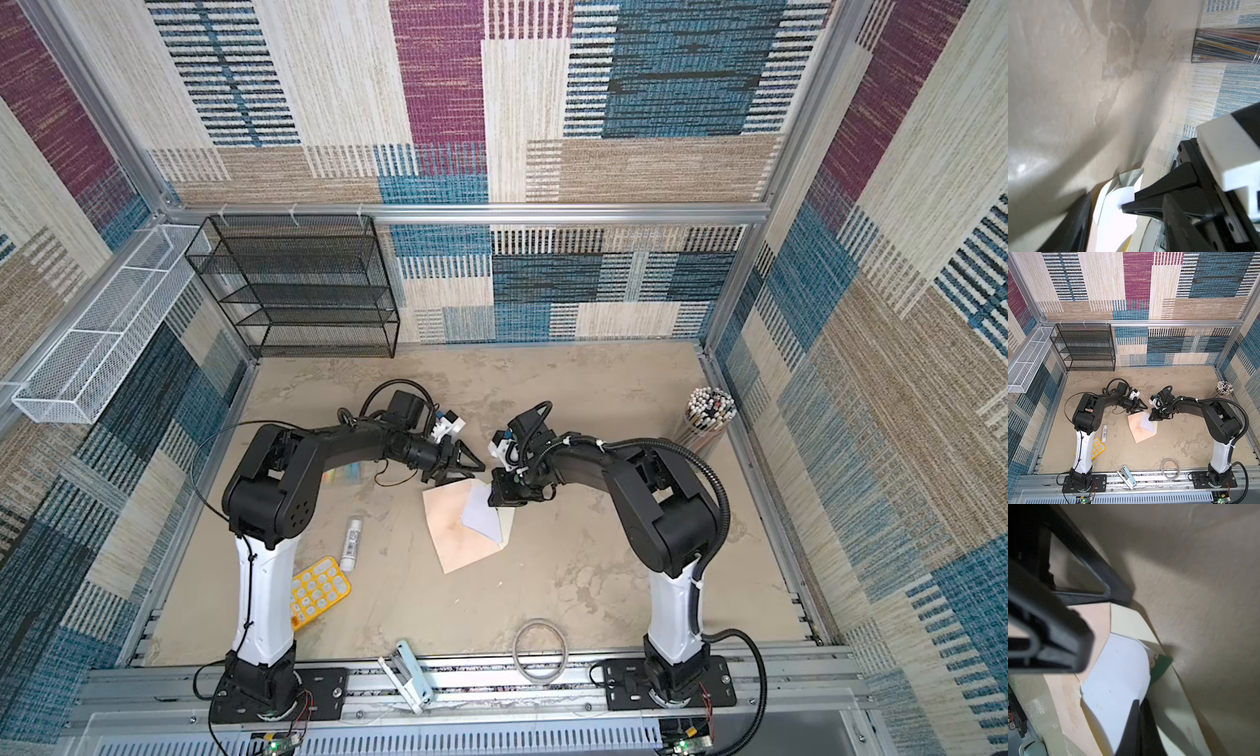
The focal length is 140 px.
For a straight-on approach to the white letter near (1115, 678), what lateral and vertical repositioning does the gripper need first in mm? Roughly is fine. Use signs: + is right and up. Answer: (-17, 10)
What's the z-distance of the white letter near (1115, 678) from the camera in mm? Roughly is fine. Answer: 103
